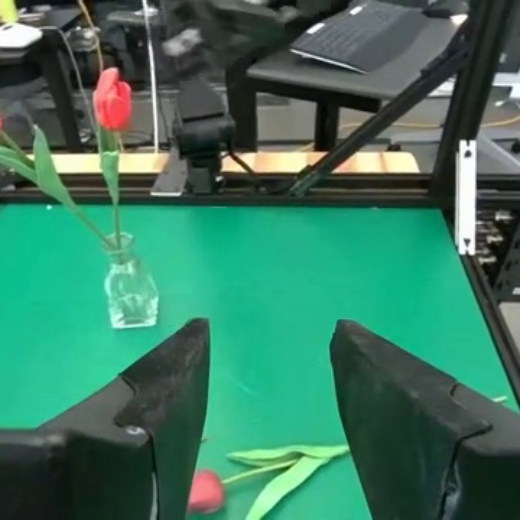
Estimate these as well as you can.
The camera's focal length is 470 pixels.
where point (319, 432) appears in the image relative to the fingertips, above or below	below
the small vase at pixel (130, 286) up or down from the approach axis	down
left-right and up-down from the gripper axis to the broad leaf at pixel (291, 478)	50 mm to the right, then 252 mm down
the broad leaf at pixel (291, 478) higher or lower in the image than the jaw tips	lower
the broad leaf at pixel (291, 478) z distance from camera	397 mm
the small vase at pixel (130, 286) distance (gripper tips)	436 mm
